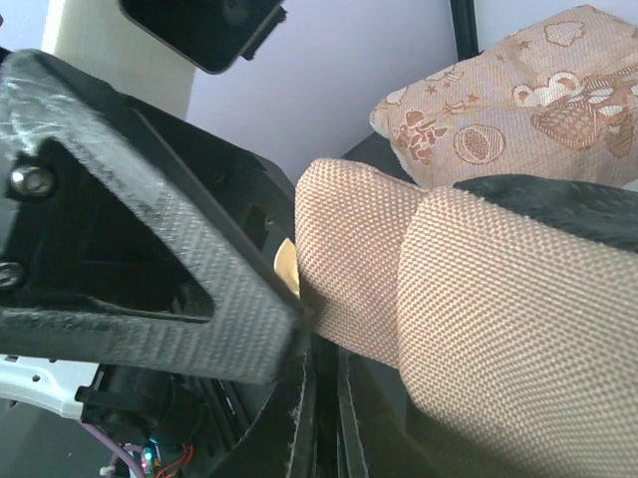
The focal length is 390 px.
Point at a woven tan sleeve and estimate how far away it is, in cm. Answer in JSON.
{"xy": [501, 314], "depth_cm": 5.7}
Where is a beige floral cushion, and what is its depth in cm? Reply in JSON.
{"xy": [543, 109], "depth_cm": 41.9}
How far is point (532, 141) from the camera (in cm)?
39.3
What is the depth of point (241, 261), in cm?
7.0
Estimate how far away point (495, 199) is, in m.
0.064
